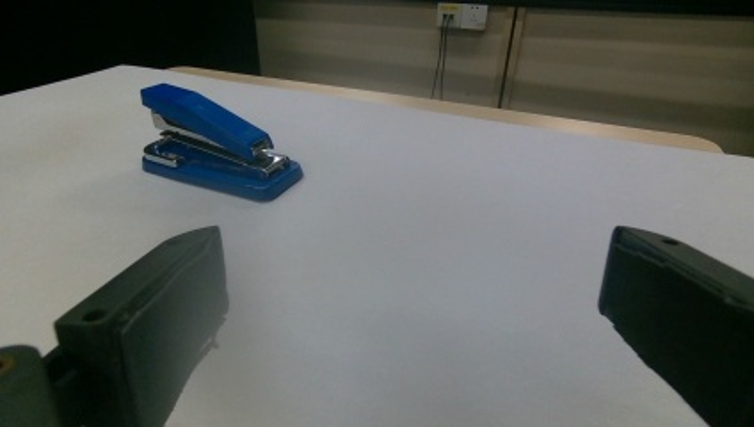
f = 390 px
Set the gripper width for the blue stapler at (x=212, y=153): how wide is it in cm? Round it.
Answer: 6 cm
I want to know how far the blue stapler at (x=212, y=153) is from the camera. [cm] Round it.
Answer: 29 cm
